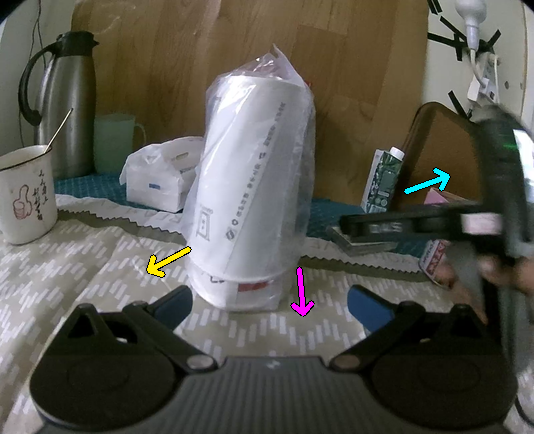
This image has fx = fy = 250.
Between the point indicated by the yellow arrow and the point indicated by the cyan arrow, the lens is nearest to the point indicated by the yellow arrow.
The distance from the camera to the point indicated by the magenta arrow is 17.7 cm.
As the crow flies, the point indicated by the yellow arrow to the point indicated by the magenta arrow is 12.6 cm.
